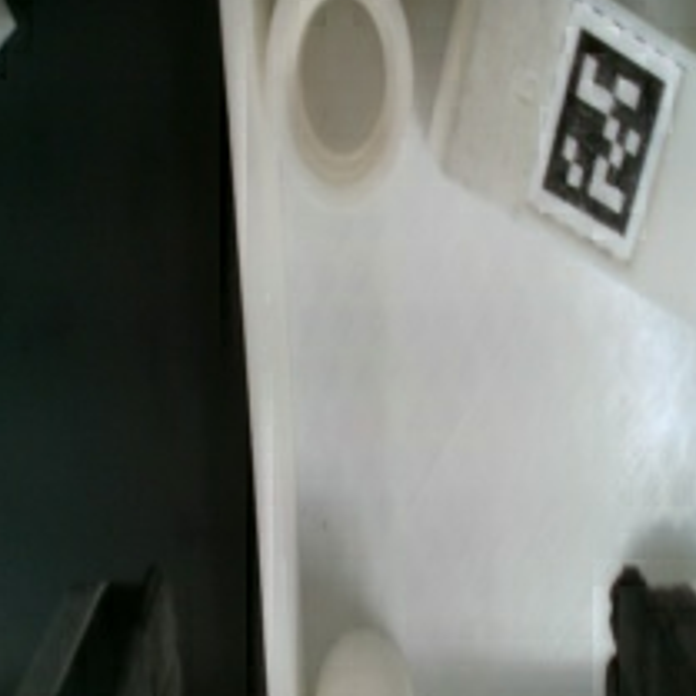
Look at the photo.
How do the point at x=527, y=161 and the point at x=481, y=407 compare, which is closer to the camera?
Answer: the point at x=527, y=161
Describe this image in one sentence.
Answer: A blurry wrist-camera view of a pale tray-like surface with a raised edge, a whitish ring-shaped opening at the top, a black-and-white fiducial marker at the upper right, a rounded pale object at the bottom, and a dark area on the left.
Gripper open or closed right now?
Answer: Open, fingers wide apart
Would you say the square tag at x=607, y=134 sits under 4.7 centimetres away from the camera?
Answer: no
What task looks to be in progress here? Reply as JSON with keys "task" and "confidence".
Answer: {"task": "unclear, possibly reaching for the rounded pale object at the bottom of the view", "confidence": "low"}
